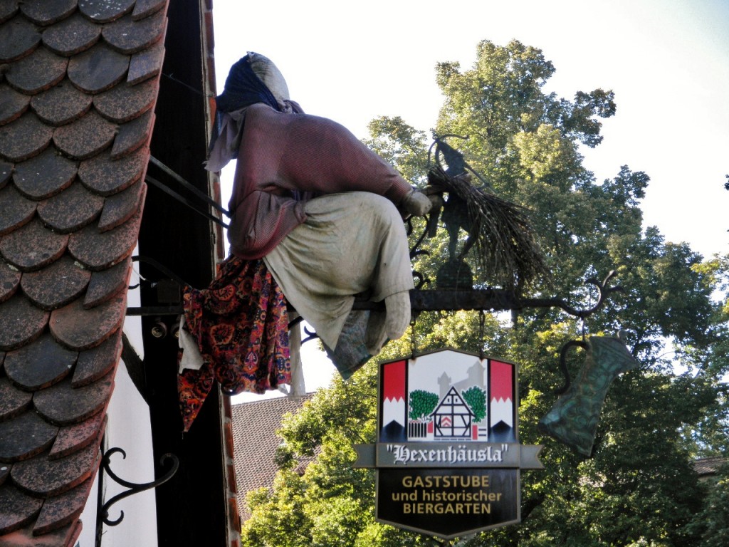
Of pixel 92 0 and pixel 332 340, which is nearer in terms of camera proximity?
pixel 92 0

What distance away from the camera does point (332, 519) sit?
17.9m

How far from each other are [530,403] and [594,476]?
2.07 meters

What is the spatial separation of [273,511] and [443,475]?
15786 millimetres

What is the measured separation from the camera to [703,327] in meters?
22.5

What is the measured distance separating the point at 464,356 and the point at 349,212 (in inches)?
42.4

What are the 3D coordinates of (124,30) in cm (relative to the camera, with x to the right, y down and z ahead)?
(-61, -62, 275)

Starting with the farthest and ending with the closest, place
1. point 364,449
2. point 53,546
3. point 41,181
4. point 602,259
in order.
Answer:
point 602,259
point 364,449
point 41,181
point 53,546

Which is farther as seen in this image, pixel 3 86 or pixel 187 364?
pixel 187 364

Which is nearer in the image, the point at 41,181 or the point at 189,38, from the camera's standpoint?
the point at 41,181

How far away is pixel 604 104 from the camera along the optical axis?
81.1ft

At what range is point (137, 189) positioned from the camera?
2467 mm

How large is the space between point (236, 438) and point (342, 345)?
112 ft

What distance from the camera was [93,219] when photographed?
241 centimetres

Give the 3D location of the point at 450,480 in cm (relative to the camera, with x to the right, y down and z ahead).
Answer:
(33, 79, 417)

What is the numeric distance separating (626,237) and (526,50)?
5.75 metres

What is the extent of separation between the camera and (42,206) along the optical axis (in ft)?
7.93

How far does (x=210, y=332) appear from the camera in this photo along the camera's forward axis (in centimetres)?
349

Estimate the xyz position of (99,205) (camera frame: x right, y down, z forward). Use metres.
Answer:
(-0.59, -0.15, 2.42)

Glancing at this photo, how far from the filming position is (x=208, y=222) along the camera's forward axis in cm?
441

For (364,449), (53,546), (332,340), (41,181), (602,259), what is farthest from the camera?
(602,259)

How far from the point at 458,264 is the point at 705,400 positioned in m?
17.9

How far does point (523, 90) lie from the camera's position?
24953 millimetres
